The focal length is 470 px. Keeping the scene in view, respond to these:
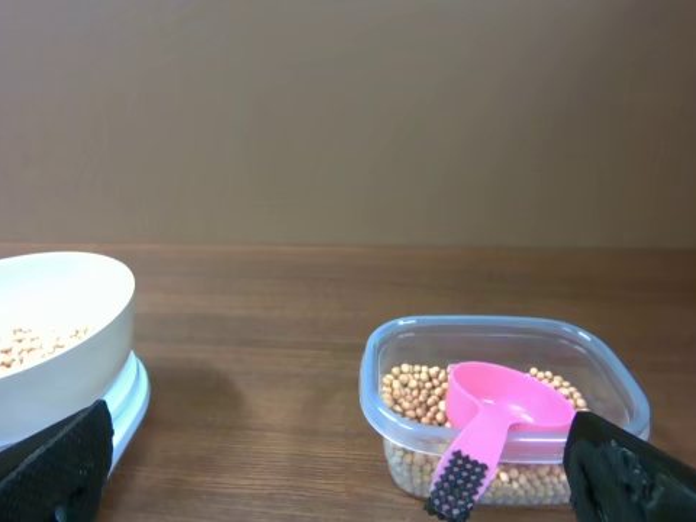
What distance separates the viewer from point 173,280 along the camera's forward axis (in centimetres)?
55.0

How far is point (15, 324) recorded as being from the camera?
0.369 meters

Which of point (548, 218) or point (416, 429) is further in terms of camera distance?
point (548, 218)

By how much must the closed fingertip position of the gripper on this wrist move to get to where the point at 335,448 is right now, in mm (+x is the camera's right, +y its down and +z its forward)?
(-7, 96, 233)

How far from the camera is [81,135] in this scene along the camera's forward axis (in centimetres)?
58.7

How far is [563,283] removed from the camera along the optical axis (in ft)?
1.780

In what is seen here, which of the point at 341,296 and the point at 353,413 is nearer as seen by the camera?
the point at 353,413

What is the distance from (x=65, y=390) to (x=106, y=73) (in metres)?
0.427

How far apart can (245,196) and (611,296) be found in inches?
17.75

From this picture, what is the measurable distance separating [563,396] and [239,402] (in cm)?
23.3

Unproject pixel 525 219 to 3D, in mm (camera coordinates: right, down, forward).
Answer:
(231, -54, 615)

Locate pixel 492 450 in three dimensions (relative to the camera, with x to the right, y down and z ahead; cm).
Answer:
(6.8, 8.9, 22.1)

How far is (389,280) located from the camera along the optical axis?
54.7 centimetres

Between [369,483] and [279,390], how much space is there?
112 millimetres

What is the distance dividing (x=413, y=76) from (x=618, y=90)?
0.769 feet

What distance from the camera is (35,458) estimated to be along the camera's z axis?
0.070 m

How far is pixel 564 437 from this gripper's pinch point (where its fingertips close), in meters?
0.195

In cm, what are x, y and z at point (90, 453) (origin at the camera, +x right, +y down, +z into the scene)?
(-4.7, 3.5, 8.5)

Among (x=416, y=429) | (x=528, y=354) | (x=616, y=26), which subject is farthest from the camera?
(x=616, y=26)

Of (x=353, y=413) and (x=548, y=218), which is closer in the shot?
(x=353, y=413)

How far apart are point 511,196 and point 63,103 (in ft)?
1.874

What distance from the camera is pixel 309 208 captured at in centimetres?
62.0

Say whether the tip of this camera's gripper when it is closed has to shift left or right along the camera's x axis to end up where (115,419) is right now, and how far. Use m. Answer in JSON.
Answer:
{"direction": "left", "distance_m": 0.158}

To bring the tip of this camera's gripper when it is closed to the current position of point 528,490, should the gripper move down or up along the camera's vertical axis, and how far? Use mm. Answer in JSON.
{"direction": "down", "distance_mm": 97}

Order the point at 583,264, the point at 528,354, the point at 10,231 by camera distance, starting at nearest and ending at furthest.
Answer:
the point at 528,354 < the point at 583,264 < the point at 10,231

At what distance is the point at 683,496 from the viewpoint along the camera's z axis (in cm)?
6.4

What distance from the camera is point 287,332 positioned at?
0.453m
